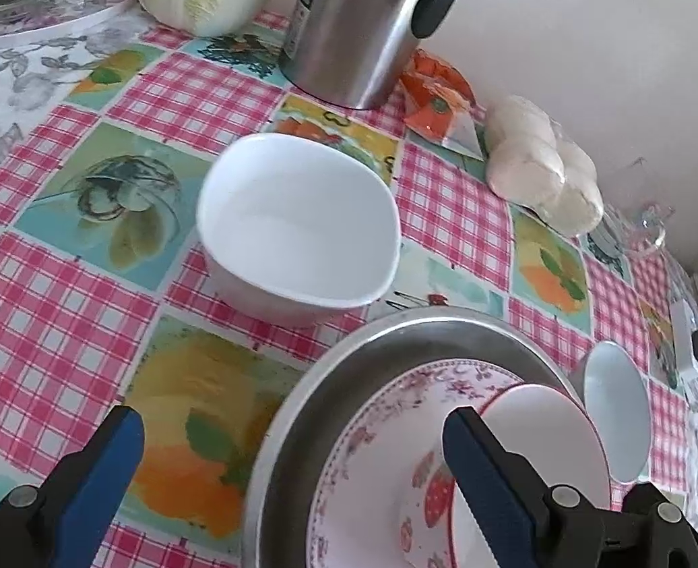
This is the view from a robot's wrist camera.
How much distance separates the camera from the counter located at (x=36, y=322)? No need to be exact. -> 186 mm
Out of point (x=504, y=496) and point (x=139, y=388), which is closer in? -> point (x=504, y=496)
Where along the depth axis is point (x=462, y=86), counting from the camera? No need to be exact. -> 441 mm
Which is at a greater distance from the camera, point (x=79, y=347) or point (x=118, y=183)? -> point (x=118, y=183)
